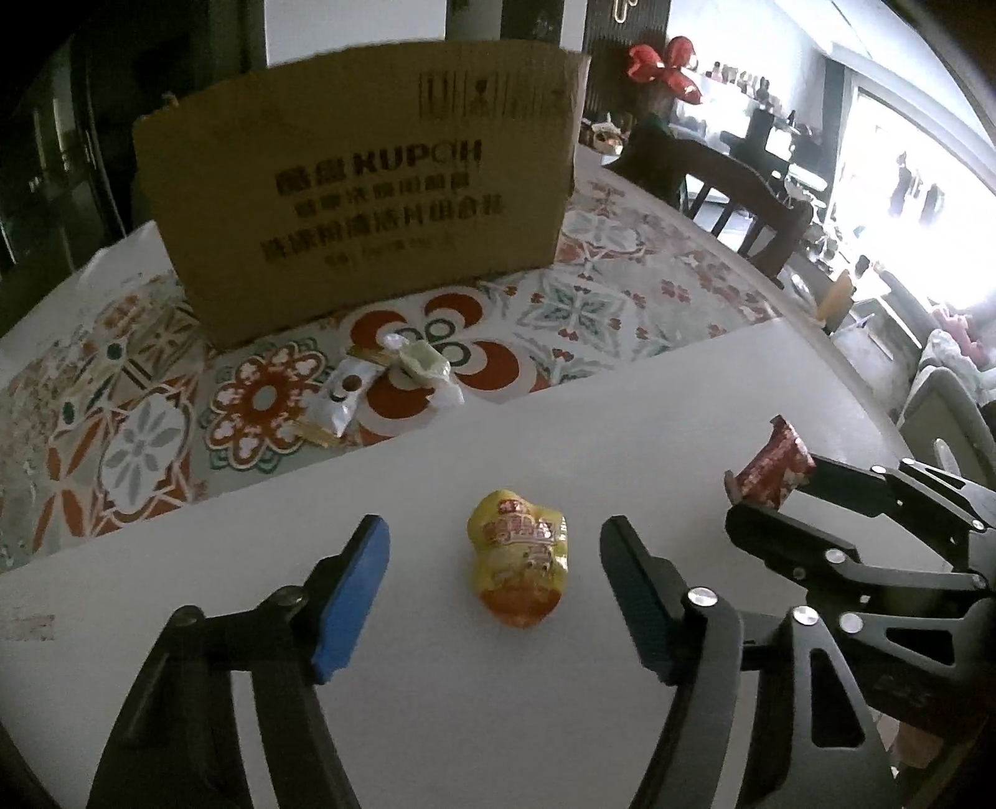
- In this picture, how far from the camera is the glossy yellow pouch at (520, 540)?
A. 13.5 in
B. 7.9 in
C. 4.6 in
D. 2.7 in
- C
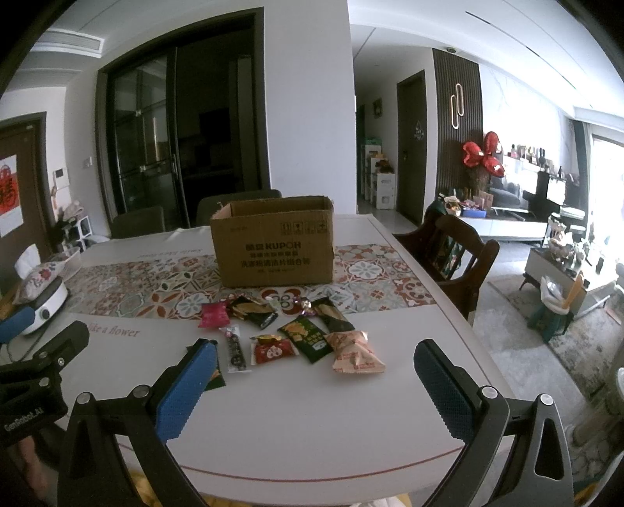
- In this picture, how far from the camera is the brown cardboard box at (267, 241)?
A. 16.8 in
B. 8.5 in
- A
